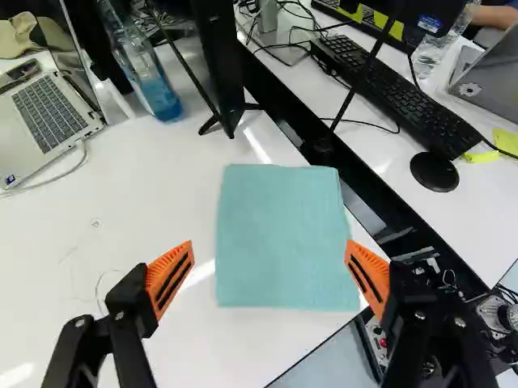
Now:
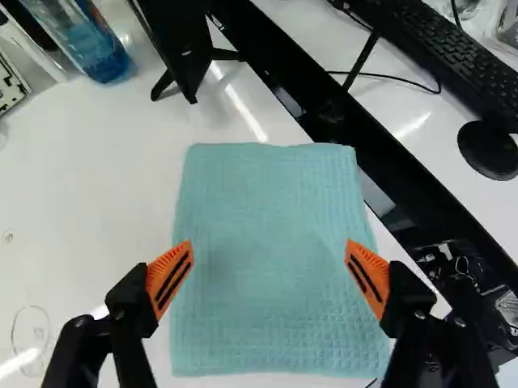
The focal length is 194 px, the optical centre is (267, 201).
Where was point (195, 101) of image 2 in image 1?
[233, 137]
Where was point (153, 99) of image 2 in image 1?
[200, 133]
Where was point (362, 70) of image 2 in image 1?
[343, 117]
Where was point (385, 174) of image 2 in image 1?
[361, 188]
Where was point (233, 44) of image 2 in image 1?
[256, 99]
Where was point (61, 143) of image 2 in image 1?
[134, 161]
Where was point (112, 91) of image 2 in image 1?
[169, 127]
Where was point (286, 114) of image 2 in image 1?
[290, 145]
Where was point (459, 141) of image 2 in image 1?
[411, 166]
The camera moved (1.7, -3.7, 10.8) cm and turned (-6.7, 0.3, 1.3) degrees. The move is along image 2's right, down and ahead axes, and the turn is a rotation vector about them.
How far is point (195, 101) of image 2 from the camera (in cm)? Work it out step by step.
Same point in image 1: (233, 137)
Lens distortion: small
Corrected for the turn = (233, 137) rotated by (6.7, -0.3, -1.3) degrees = (229, 111)
Disparity in x = 229 - 195 = 34 px
Pixels from centre = 229 - 267 = -38 px
Depth = (focal length * move right - pixels from centre * move ahead) / disparity = (194 * 1.7 - (-38) * 10.8) / 34 = (329.8 - (-410.4)) / 34 = 740.2 / 34 = 21.8 cm
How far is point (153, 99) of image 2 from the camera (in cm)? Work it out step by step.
Same point in image 1: (200, 133)
Lens distortion: small
Corrected for the turn = (200, 133) rotated by (6.7, -0.3, -1.3) degrees = (194, 108)
Disparity in x = 194 - 153 = 41 px
Pixels from centre = 194 - 267 = -73 px
Depth = (focal length * move right - pixels from centre * move ahead) / disparity = (194 * 1.7 - (-73) * 10.8) / 41 = (329.8 - (-788.4)) / 41 = 1118.2 / 41 = 27.3 cm
